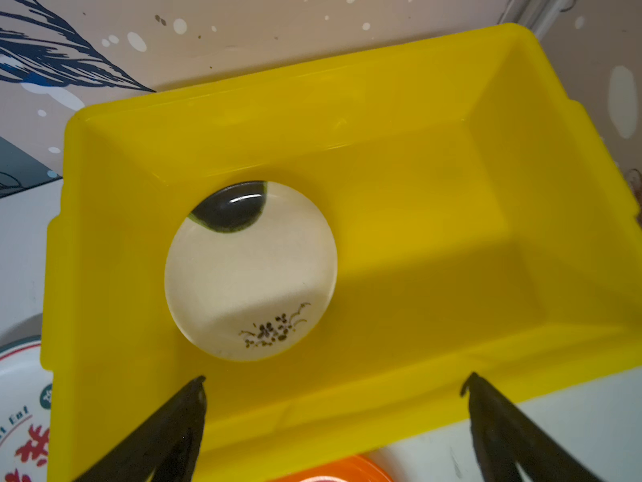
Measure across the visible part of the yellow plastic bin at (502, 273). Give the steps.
True span ~ 37.4 cm
Edge pixels: (44, 320), (633, 200)
Apparent span = sqrt((633 - 44)**2 + (320 - 200)**2) = 601 px
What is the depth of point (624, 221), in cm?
17.6
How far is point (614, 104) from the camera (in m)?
0.281
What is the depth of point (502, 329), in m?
0.246
